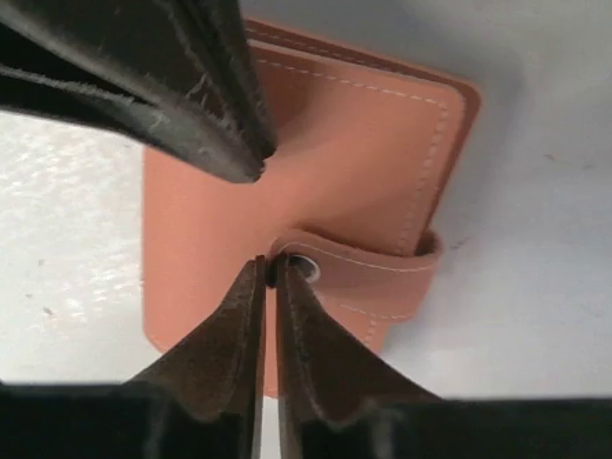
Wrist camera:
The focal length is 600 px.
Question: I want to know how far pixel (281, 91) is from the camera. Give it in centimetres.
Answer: 12.9 centimetres, roughly.

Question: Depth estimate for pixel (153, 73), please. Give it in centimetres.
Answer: I'd estimate 7.6 centimetres.

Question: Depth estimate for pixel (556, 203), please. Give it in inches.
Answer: Roughly 5.9 inches.

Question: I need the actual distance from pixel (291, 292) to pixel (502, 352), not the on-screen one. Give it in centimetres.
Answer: About 9.5 centimetres.

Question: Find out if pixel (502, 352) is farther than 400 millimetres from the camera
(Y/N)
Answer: N.

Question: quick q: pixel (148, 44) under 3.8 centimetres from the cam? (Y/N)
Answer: N.

